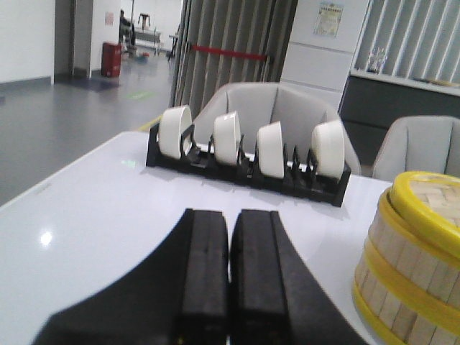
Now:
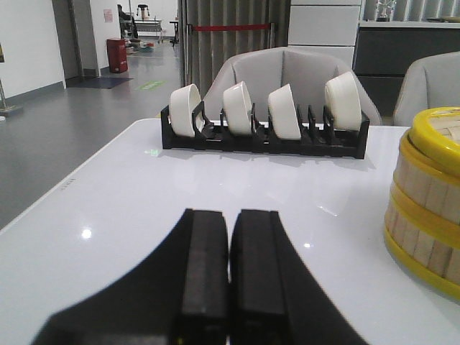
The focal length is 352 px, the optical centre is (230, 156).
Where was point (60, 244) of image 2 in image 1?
[26, 252]
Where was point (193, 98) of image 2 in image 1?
[185, 120]
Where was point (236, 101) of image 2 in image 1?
[226, 130]
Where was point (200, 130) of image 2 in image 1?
[186, 153]
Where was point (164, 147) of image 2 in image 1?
[147, 164]
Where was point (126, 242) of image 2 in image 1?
[94, 260]
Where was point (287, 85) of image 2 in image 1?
[278, 123]
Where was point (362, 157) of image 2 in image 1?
[339, 205]
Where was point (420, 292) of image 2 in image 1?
out of view
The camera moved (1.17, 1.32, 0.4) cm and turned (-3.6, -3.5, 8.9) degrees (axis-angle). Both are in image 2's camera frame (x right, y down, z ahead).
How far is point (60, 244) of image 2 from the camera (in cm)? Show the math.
Same point in image 1: (26, 252)
Lens distortion: small
Without the rotation = (26, 252) rotated by (3.6, 3.5, -8.9) degrees = (71, 253)
Shift in x = 71 − 60 = 11 px
Pixels from centre = 71 − 230 = -159 px
Depth = (focal length × move right − pixels from centre × move ahead) / shift = (352 × 1.17 − (-159) × 0.4) / 11 = (411.84 − (-63.6)) / 11 = 475.44 / 11 = 43.2 cm
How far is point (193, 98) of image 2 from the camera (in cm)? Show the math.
Same point in image 1: (185, 120)
Lens distortion: small
Without the rotation = (185, 120) rotated by (3.6, 3.5, -8.9) degrees = (200, 104)
Shift in x = 200 − 193 = 7 px, too small to triangulate
Depth by eye ≈ 74.5 cm
